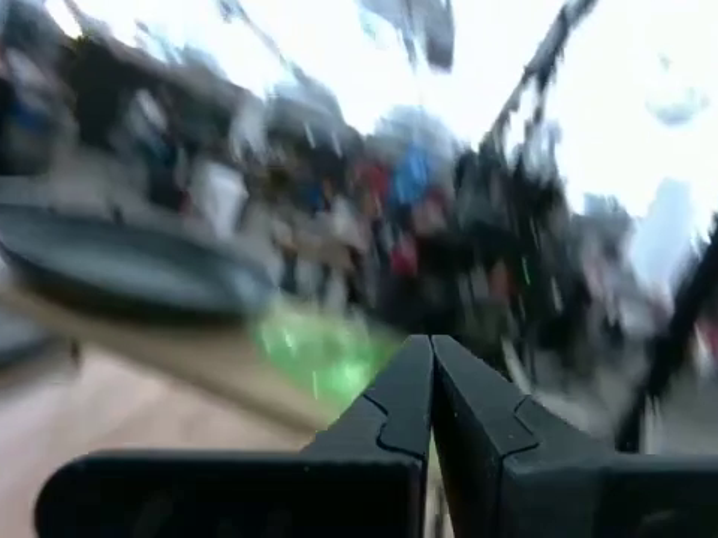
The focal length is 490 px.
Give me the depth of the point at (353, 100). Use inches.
124.6 inches
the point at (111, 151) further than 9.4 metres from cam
nope
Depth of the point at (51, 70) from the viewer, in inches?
139.8 inches
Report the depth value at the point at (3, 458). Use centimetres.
36.9 centimetres
